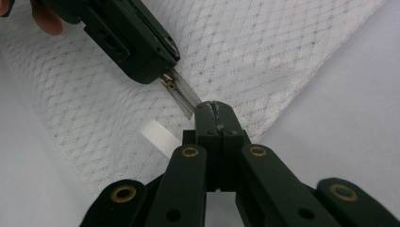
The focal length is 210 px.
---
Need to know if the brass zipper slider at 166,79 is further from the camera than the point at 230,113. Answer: Yes
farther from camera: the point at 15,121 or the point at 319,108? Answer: point at 15,121
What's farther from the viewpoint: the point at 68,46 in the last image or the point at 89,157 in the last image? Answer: point at 68,46 in the last image
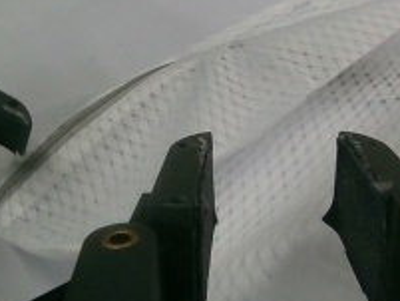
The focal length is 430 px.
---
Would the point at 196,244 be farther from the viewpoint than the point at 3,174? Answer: No
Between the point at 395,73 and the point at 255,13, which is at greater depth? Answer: point at 255,13
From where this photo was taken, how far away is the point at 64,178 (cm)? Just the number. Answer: 22.8
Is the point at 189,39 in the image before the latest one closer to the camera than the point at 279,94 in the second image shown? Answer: Yes
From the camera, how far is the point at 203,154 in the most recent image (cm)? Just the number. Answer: 9.5
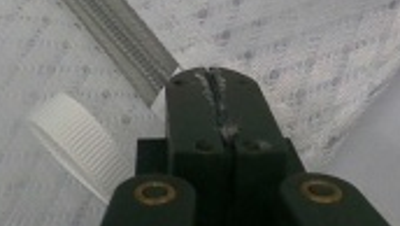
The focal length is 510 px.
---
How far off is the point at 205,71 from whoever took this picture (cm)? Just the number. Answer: 9.6
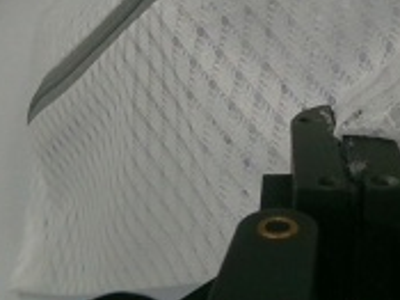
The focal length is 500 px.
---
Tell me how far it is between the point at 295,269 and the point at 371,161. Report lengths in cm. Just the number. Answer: 3.0
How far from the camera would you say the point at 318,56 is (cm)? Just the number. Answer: 12.7
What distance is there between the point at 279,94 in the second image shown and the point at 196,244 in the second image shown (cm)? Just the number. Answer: 15.7
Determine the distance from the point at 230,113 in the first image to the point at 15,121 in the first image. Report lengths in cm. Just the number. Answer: 15.1
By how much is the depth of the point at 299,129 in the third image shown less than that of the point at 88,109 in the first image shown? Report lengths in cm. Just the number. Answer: 2.2
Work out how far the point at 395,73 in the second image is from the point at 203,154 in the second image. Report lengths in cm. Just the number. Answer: 15.1
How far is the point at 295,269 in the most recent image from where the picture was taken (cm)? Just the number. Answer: 6.4
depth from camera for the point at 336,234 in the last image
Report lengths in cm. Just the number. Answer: 7.8
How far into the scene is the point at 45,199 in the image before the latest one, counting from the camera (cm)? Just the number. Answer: 9.9
